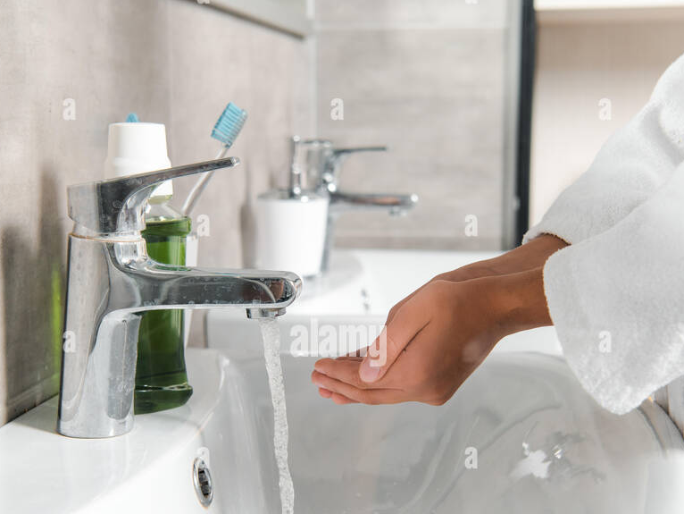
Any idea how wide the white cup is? 0.074 m
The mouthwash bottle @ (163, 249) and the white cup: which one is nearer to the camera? the mouthwash bottle
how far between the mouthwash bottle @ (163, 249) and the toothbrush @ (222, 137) 0.089 m
